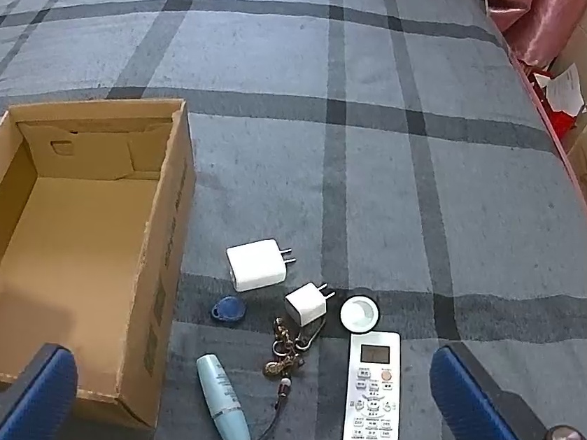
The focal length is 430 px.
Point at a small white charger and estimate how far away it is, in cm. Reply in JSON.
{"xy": [258, 263], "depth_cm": 41.9}
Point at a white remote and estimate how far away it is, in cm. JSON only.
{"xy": [371, 424], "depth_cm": 32.7}
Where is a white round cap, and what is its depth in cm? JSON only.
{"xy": [359, 317], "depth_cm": 37.6}
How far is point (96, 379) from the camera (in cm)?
36.3
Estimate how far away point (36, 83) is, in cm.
63.2
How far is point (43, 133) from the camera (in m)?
0.451
